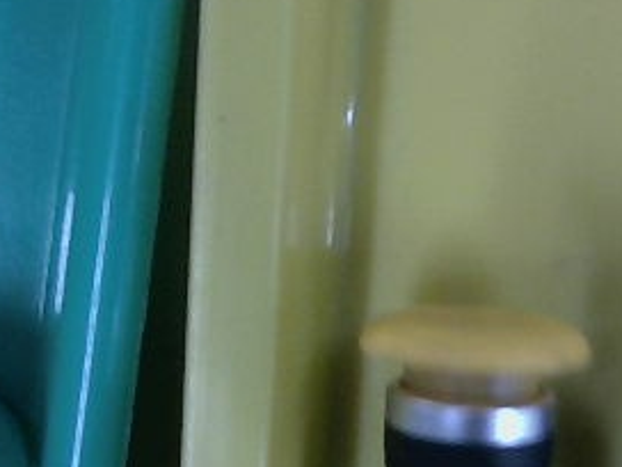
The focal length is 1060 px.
Seen from the camera, pixel x=604, y=159 lies at a depth of 19.4 cm.
Straight-line distance, pixel x=99, y=273 to pixel x=394, y=209: 5.5 cm.
The z-distance from the camera to pixel x=99, y=273 is 17.3 cm.
Measured in 3D, the distance from pixel x=483, y=214 to pixel x=3, y=454 is 9.4 cm.
The image puts pixel x=483, y=214 at a depth of 19.6 cm.
Pixel x=3, y=454 is at a depth of 18.4 cm.
When pixel x=394, y=209 and pixel x=250, y=88 are compared by distance to the camera, the closer is pixel x=250, y=88.
